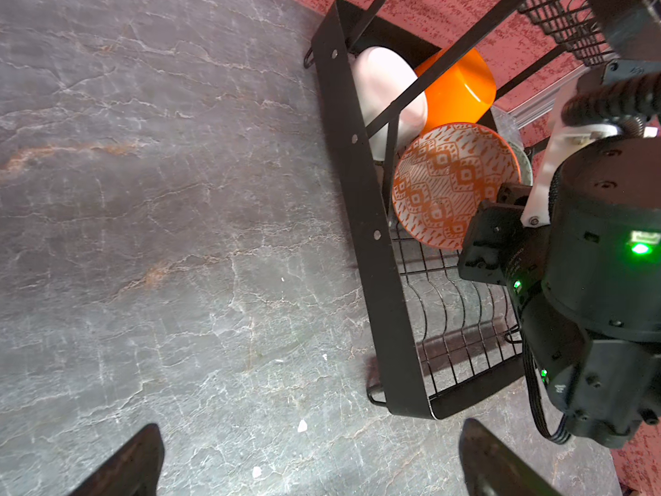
Quick one, camera's view: which side of the wavy dividers at pixel (x=462, y=321) is closer to the gripper, right or left?
[A] left [B] right
A
If an object at the centre and the wavy dividers at pixel (x=462, y=321) were listed from left to right, would the wavy dividers at pixel (x=462, y=321) be listed before or after the centre object?
[A] before [B] after
B
Nudging the red-and-white bowl at pixel (x=447, y=182) so it sits further from the image's vertical centre line means moving it which way, right or left?
[A] left [B] right
B
